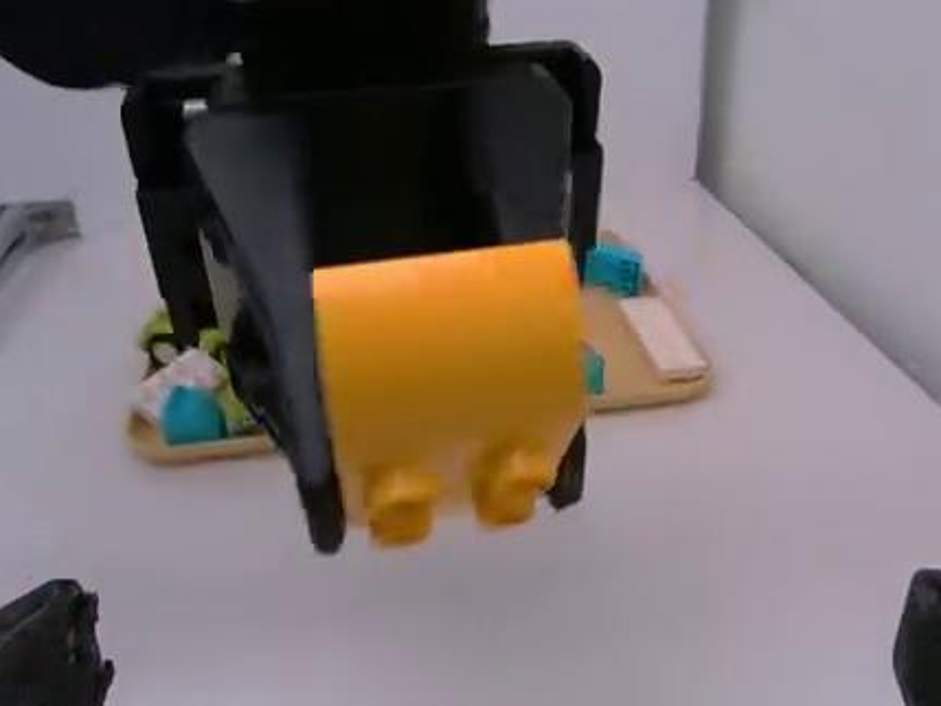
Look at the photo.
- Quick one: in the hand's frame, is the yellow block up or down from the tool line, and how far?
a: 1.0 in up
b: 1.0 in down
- a
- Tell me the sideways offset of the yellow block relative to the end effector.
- 0.2 in to the left.
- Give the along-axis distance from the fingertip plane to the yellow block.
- 0.6 in.
